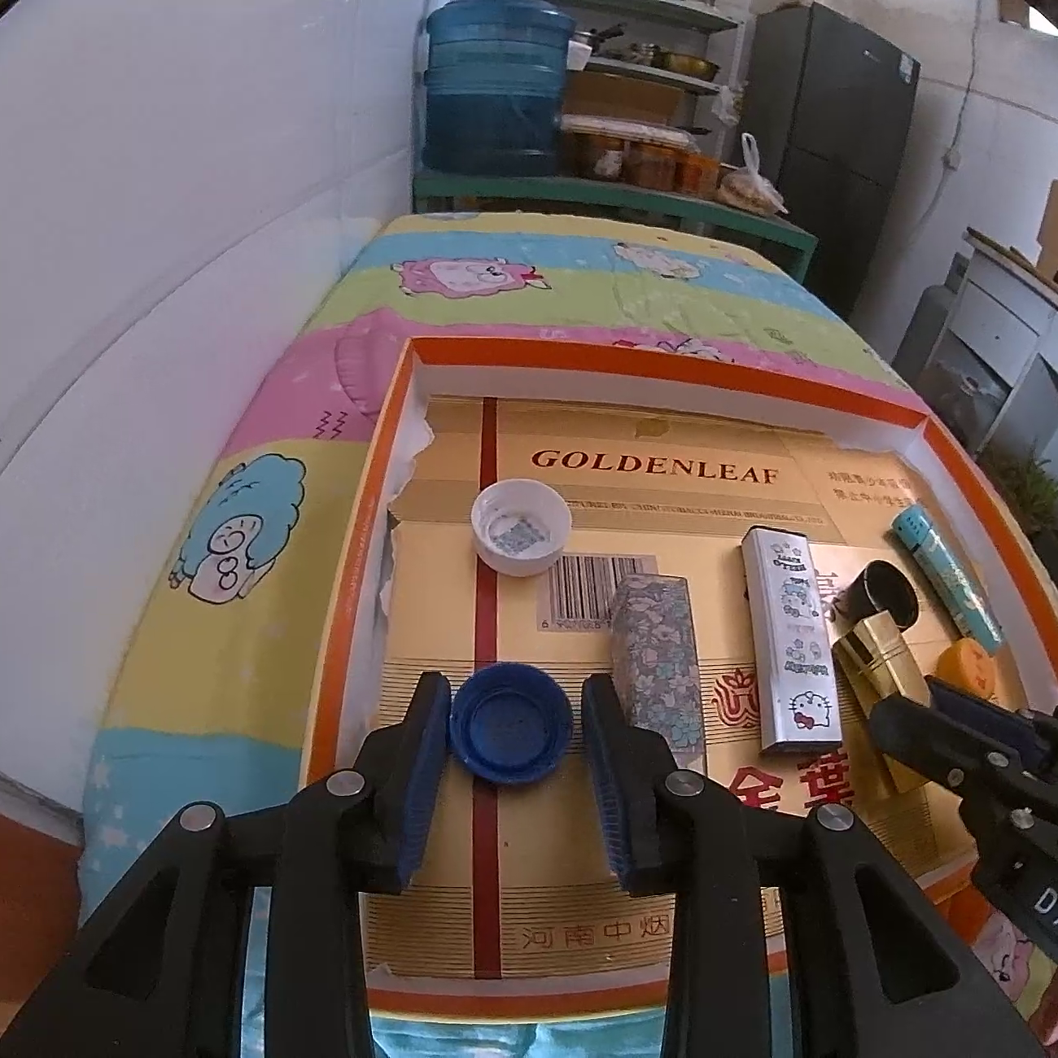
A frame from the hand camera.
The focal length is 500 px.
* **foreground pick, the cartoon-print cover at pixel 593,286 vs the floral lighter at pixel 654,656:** The floral lighter
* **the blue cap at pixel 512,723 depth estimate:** 120 mm
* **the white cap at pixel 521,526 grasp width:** 31 mm
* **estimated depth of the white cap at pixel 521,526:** 156 mm
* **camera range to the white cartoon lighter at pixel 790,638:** 138 mm
